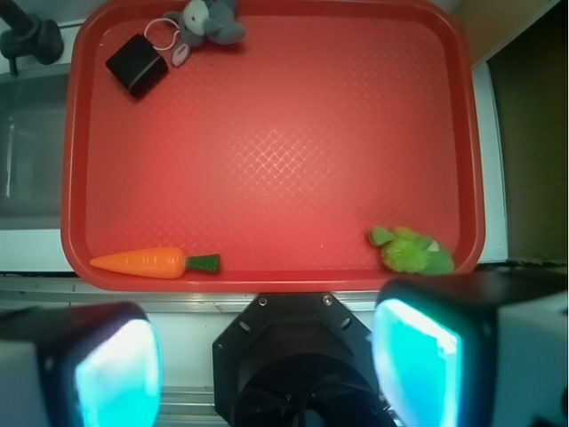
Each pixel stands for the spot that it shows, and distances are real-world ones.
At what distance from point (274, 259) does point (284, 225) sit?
0.034 metres

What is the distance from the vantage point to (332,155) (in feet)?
0.959

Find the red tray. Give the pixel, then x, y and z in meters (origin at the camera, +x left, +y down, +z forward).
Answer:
[284, 151], at (-0.015, -0.066, 0.291)

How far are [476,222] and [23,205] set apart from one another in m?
0.460

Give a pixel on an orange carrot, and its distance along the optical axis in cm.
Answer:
[153, 261], 26.2 cm

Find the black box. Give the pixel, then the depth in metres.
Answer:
[138, 65], 0.270 metres

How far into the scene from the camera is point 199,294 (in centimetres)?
27.4

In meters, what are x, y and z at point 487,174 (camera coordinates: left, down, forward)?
(-0.231, -0.046, 0.298)

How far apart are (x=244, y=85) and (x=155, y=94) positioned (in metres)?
0.092

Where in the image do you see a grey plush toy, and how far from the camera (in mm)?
(212, 20), 261 mm

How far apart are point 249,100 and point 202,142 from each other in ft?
0.211

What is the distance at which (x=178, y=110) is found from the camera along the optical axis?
11.45 inches

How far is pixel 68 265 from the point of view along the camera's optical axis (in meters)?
0.281

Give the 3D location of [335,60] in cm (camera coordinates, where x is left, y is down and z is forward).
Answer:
(-6.8, -16.3, 29.8)

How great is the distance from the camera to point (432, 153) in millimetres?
295

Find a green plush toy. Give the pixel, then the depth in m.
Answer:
(411, 252), 0.253 m

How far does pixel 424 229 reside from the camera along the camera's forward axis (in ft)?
0.951

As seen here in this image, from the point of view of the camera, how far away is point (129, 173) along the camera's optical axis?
28.6 centimetres

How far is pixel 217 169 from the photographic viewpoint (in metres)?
0.288
